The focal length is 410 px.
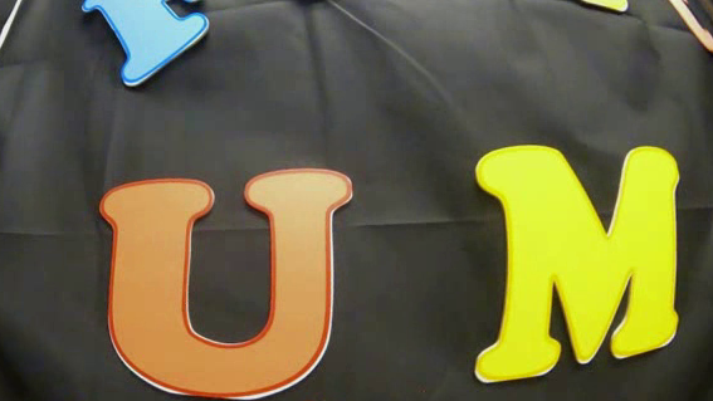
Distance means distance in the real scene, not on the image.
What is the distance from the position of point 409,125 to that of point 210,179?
0.249m

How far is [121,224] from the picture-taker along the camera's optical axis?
1.386 ft

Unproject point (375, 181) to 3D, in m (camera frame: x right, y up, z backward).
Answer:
(0.022, 0.024, -0.451)

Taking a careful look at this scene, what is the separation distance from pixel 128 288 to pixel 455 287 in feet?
1.232

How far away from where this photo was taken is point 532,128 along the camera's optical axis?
0.448m

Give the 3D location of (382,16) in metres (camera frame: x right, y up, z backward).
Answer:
(0.060, 0.281, -0.499)

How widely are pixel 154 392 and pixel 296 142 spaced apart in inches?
14.77

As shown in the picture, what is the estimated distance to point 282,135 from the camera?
1.549 ft

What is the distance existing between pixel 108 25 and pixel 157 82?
203 mm

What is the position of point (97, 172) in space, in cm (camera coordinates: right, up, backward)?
(-34.4, 5.2, -45.7)

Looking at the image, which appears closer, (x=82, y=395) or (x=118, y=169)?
(x=82, y=395)

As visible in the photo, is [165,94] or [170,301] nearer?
[170,301]

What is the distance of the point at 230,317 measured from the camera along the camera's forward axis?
1.306 ft

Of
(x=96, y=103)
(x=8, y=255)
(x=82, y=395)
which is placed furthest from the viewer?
(x=96, y=103)

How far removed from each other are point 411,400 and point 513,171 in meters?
0.303

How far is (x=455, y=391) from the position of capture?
394 millimetres

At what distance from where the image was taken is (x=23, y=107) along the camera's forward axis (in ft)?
1.527

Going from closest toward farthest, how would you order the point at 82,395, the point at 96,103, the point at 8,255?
the point at 82,395 → the point at 8,255 → the point at 96,103

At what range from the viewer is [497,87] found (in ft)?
1.520

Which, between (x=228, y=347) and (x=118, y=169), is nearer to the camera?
(x=228, y=347)

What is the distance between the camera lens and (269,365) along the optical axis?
38.5cm

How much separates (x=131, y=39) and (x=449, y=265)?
0.591 metres

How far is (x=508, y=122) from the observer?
45.2 centimetres
